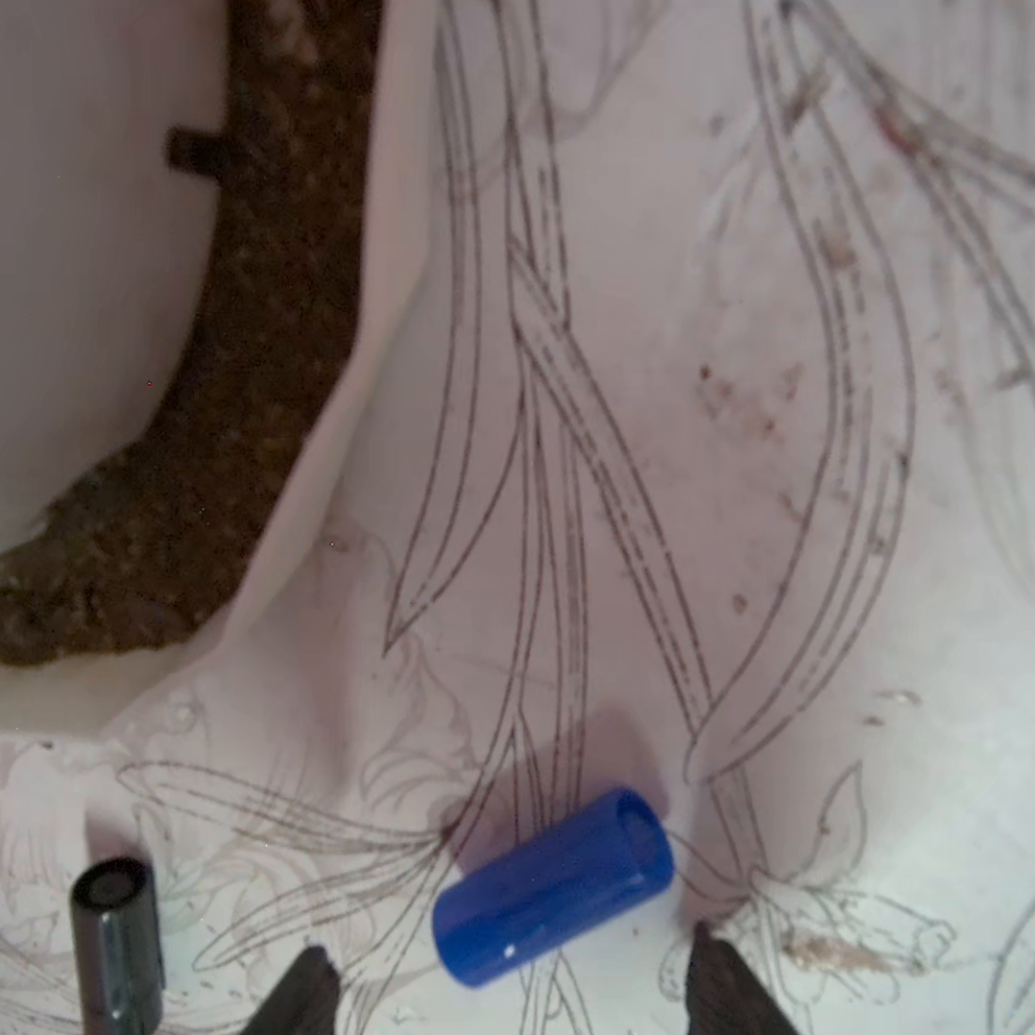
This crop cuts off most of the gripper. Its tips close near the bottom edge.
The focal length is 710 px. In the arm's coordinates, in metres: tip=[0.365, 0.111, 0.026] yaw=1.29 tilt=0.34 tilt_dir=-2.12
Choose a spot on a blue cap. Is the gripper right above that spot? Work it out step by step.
Blue cap: pixel (554, 885)
Spot straight below the gripper: (514, 959)
Offset right in the picture: about 0.005 m
Offset up in the picture: about 0.011 m
Picture right, in the arm's axes = (cos(yaw), sin(yaw)) = (cos(1.29), sin(1.29)) = (0.277, 0.961)
Picture up, in the arm's axes = (-sin(yaw), cos(yaw)) = (-0.961, 0.277)
Move = offset right * picture right + offset up * picture up = 0.005 * (0.277, 0.961) + 0.011 * (-0.961, 0.277) = (-0.009, 0.008) m
Goal = tip + move = (0.365, 0.111) + (-0.009, 0.008) = (0.356, 0.119) m
Length of the move = sqrt((-0.009)^2 + 0.008^2) = 0.012 m
Lined up (within 0.02 m)? 0.012 < 0.02, so yes
